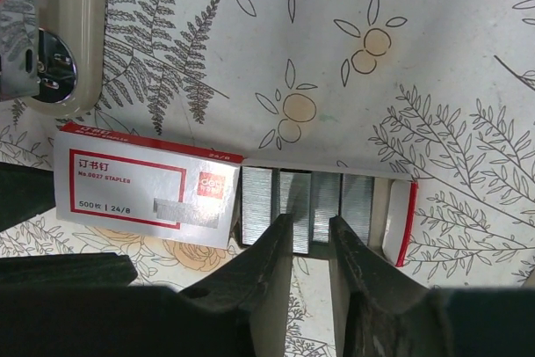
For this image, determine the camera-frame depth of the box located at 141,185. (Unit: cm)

14.6 centimetres

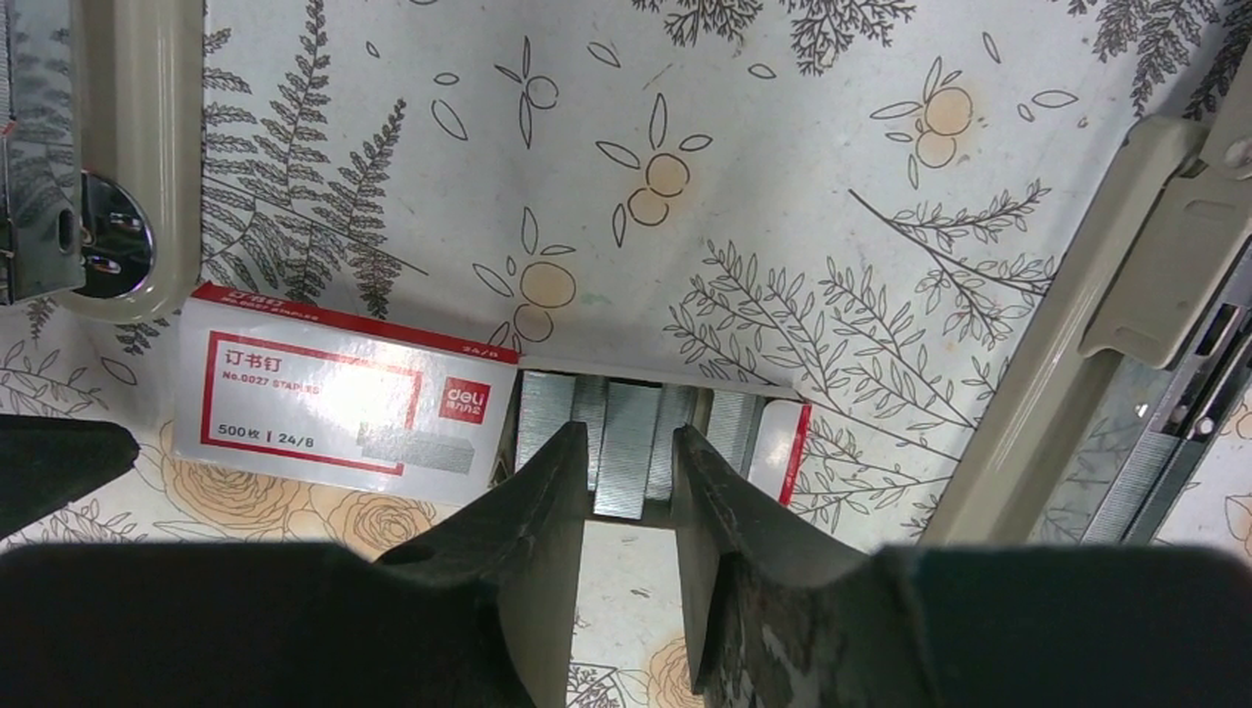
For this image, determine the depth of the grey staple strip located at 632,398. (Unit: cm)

15.2 centimetres

